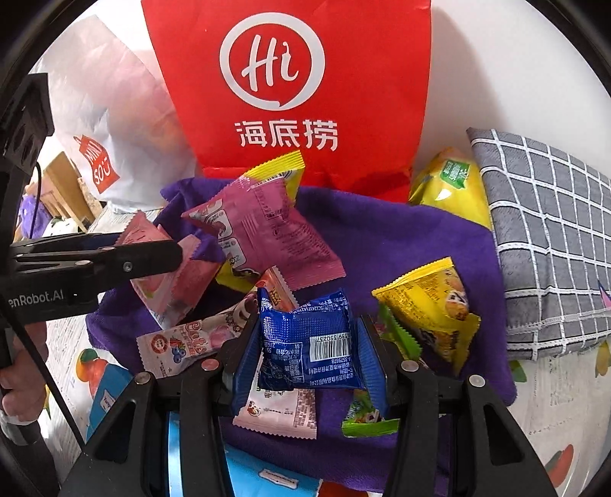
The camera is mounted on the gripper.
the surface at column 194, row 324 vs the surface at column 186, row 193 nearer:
surface at column 194, row 324
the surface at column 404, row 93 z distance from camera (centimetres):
12
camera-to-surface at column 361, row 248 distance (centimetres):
20
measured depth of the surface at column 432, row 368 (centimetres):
14
